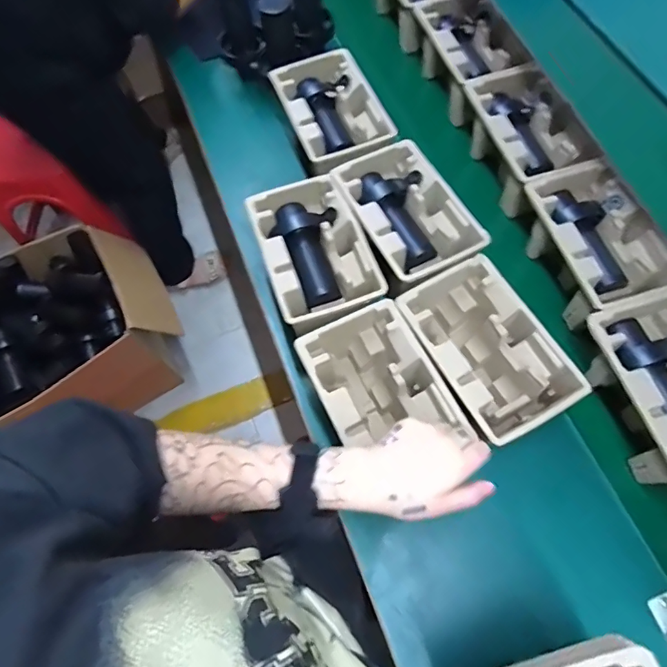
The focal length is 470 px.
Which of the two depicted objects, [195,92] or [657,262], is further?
[195,92]

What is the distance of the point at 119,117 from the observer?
4.189ft

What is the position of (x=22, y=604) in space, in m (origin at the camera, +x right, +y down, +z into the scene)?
(-0.118, 0.103, 0.179)

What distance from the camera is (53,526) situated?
230 millimetres

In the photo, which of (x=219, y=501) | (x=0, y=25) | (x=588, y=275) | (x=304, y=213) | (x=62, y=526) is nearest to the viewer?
(x=62, y=526)

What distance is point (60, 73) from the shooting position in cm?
109.3

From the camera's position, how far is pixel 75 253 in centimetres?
124.6

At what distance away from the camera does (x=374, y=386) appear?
0.667 m

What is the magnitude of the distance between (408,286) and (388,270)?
0.115 ft

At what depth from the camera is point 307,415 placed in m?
0.655

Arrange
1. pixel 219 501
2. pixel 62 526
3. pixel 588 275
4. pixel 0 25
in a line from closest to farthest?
pixel 62 526 < pixel 219 501 < pixel 588 275 < pixel 0 25

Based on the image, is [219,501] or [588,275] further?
[588,275]

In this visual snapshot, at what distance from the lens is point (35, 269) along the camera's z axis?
1248mm

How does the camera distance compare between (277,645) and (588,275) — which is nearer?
(277,645)

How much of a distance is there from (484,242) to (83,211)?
47.63 inches

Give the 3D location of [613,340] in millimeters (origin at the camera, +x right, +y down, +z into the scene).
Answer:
(356, 9, 600)

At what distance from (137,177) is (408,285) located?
1.161 m

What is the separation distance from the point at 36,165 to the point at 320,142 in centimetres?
90.8

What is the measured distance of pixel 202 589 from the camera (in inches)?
9.53

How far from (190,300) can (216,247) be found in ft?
0.821

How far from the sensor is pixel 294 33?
3.008 feet

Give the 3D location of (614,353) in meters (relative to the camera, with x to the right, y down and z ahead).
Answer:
(0.356, 0.026, 0.598)

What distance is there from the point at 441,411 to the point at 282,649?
0.367 meters
